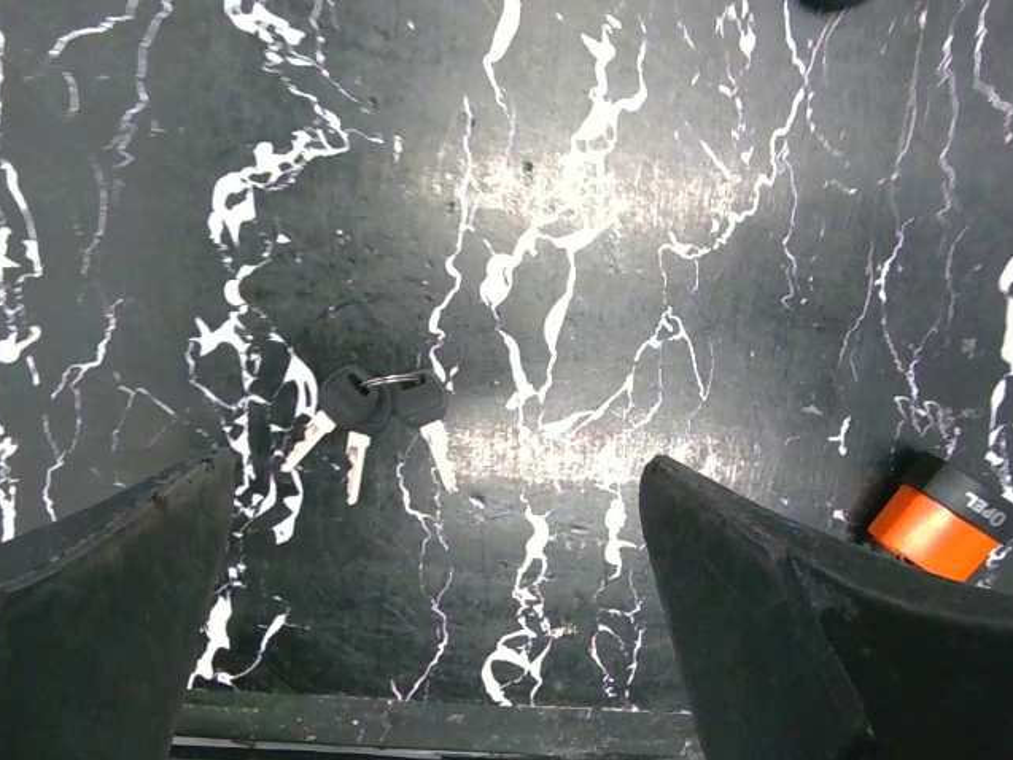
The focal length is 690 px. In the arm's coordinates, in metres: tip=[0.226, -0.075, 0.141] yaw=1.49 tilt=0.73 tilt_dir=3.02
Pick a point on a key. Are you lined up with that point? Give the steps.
Key: at (420, 396)
Spot straight below the gripper: (424, 387)
Offset right in the image ≈ -0.002 m
Offset up in the image ≈ -0.003 m
Image right, in the arm's axes = (cos(yaw), sin(yaw)) = (cos(1.49), sin(1.49)) = (0.081, 0.997)
Image up, in the arm's axes = (-sin(yaw), cos(yaw)) = (-0.997, 0.081)
Move = offset right × image right + offset up × image up = -0.002 × (0.081, 0.997) + (-0.003) × (-0.997, 0.081) = (0.003, -0.002) m
Target = tip + move = (0.226, -0.075) + (0.003, -0.002) = (0.229, -0.077) m
Length of the move = √(0.003² + (-0.002)²) = 0.004 m
Lined up (within 0.02 m)? 0.004 < 0.02, so yes
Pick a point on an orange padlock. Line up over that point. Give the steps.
Orange padlock: at (940, 525)
Spot straight below the gripper: (424, 387)
Offset right in the image ≈ 0.205 m
Offset up in the image ≈ -0.054 m
Image right, in the arm's axes = (cos(yaw), sin(yaw)) = (cos(1.49), sin(1.49)) = (0.081, 0.997)
Image up, in the arm's axes = (-sin(yaw), cos(yaw)) = (-0.997, 0.081)
Move = offset right × image right + offset up × image up = 0.205 × (0.081, 0.997) + (-0.054) × (-0.997, 0.081) = (0.070, 0.200) m
Target = tip + move = (0.226, -0.075) + (0.070, 0.200) = (0.296, 0.125) m
Length of the move = √(0.070² + 0.200²) = 0.212 m
Lined up before the move (within 0.02 m)? 0.212 ≥ 0.02, so no
